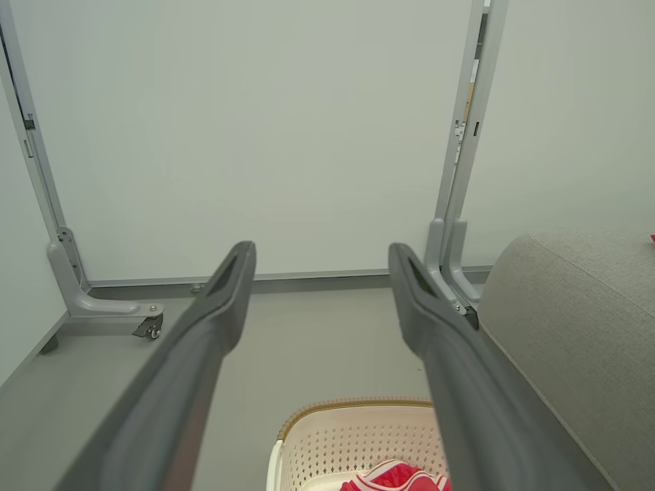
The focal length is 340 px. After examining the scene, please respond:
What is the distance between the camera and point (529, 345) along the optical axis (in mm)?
587

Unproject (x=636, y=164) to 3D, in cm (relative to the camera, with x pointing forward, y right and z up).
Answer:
(95.0, 88.0, 23.1)

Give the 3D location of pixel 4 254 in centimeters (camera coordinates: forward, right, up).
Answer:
(54.6, -57.1, -1.6)

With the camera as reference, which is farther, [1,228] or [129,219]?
[129,219]

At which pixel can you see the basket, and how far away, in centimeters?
(353, 436), 52.1 centimeters

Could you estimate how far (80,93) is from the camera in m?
0.65

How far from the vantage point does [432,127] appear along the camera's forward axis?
815mm

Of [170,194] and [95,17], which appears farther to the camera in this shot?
[170,194]

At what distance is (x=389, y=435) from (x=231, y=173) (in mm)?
622

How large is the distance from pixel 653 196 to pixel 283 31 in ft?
3.84

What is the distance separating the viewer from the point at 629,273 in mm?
489

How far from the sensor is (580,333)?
19.51 inches

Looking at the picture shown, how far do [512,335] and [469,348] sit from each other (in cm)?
65.7

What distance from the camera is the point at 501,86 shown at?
794mm

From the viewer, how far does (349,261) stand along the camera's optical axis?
3.105 ft

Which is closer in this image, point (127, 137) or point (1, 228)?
point (1, 228)

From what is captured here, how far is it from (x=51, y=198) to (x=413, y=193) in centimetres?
87.4

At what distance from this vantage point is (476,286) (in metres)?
1.05
